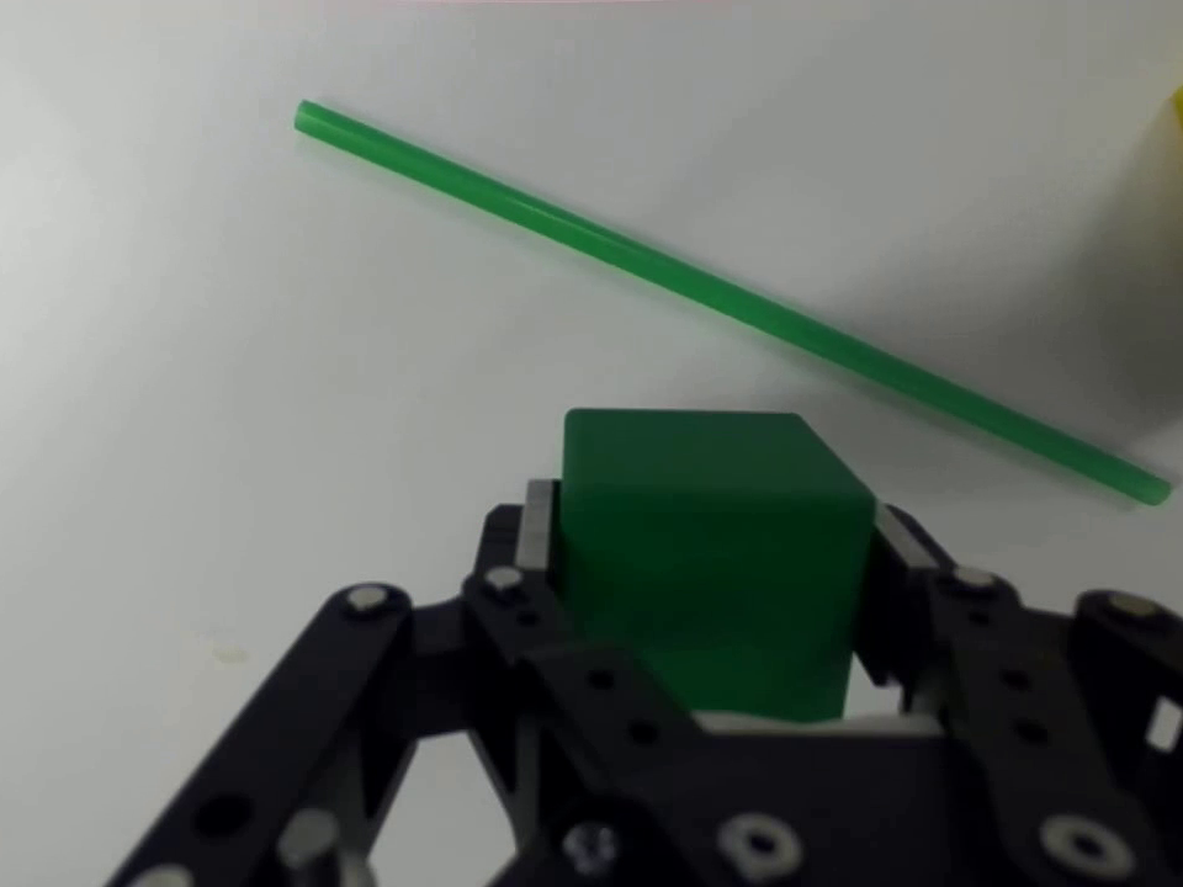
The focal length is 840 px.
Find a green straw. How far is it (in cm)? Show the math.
Pixel: (732, 302)
Opposite edges: (297, 110), (1169, 495)
Span in pixels = √((1169 - 297)² + (495 - 110)²) = 953 px
Actual span ≈ 25.3 cm
Distance = focal length × actual span / span in pixels = 840 × 25.3 / 953 = 22.3 cm
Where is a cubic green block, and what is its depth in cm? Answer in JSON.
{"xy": [714, 569], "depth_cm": 14.8}
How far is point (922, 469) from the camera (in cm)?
23.8
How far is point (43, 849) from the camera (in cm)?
35.6
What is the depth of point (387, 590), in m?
0.12
